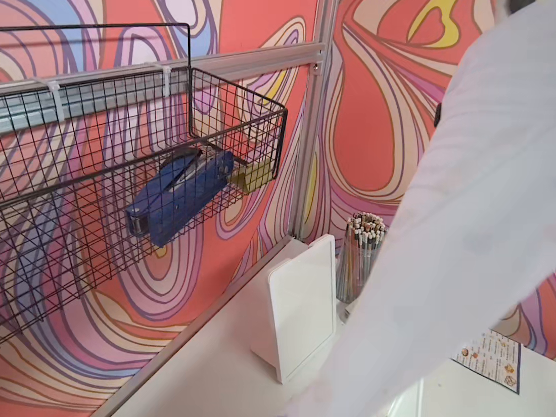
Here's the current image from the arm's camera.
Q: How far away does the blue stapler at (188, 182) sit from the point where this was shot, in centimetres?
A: Roughly 33.4 centimetres.
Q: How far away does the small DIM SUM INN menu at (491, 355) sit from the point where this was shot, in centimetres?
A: Roughly 72.2 centimetres.
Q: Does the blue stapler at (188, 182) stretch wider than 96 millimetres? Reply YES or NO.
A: NO.
